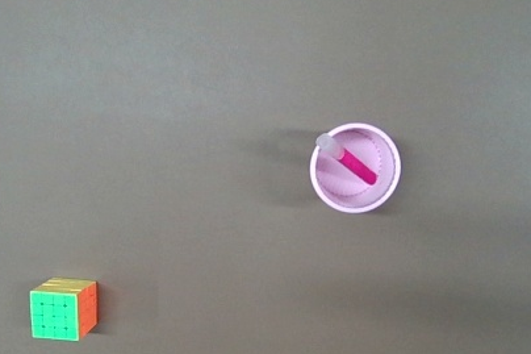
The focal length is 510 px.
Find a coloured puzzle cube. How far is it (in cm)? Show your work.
Position in the image: (65, 304)
Edges: (30, 309), (96, 309)
Size in pixels = 96 − 30 = 66 px
Actual size ≈ 7.7 cm
Depth = focal length × actual size / size in pixels = 510 × 7.7 / 66 = 59.5 cm
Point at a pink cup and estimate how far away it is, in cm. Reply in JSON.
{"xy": [339, 187], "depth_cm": 60.8}
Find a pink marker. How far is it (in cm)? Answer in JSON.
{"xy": [327, 144], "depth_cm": 49.8}
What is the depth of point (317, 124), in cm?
60.0
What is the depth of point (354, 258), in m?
0.63
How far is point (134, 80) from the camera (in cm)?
60.5
